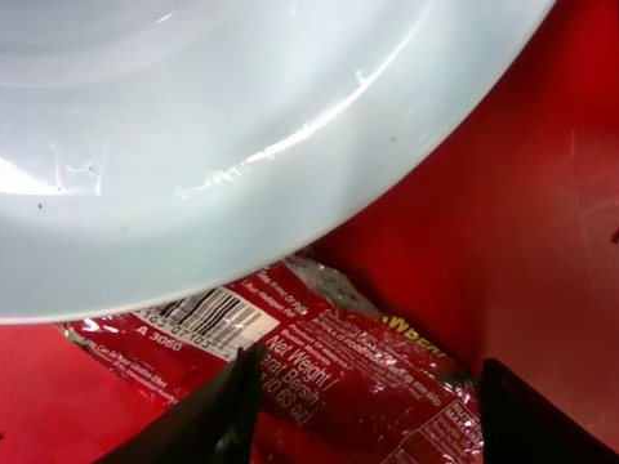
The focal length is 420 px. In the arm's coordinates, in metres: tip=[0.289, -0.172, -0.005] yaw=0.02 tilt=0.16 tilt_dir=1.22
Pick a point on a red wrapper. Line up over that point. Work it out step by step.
Red wrapper: pixel (341, 367)
Going straight down, the gripper lands at: (363, 381)
Offset right in the image ≈ -0.005 m
Offset up in the image ≈ 0.006 m
Image right, in the arm's axes = (cos(yaw), sin(yaw)) = (cos(0.02), sin(0.02)) = (1.000, 0.020)
Image up, in the arm's axes = (-sin(yaw), cos(yaw)) = (-0.020, 1.000)
Move = offset right × image right + offset up × image up = -0.005 × (1.000, 0.020) + 0.006 × (-0.020, 1.000) = (-0.005, 0.006) m
Goal = tip + move = (0.289, -0.172) + (-0.005, 0.006) = (0.284, -0.166) m
Distance to move = √((-0.005)² + 0.006²) = 0.008 m
Already lined up (within 0.02 m)? 0.008 < 0.02, so yes
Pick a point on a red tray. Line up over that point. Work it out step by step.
Red tray: pixel (601, 232)
Going straight down, the gripper lands at: (363, 381)
Offset right in the image ≈ 0.053 m
Offset up in the image ≈ 0.035 m
Image right, in the arm's axes = (cos(yaw), sin(yaw)) = (cos(0.02), sin(0.02)) = (1.000, 0.020)
Image up, in the arm's axes = (-sin(yaw), cos(yaw)) = (-0.020, 1.000)
Move = offset right × image right + offset up × image up = 0.053 × (1.000, 0.020) + 0.035 × (-0.020, 1.000) = (0.052, 0.036) m
Goal = tip + move = (0.289, -0.172) + (0.052, 0.036) = (0.341, -0.136) m
Distance to move = √(0.052² + 0.036²) = 0.063 m
Already lined up (within 0.02 m)? 0.063 ≥ 0.02, so no
